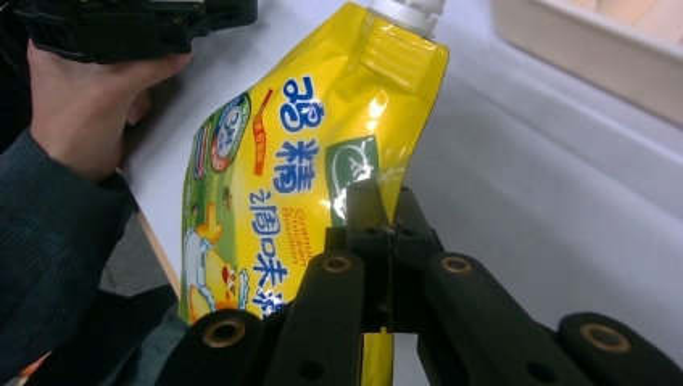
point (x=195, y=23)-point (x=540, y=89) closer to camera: Point (x=540, y=89)
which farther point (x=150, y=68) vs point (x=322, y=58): Point (x=150, y=68)
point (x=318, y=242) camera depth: 11.6 centimetres
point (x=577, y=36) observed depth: 13.7 centimetres
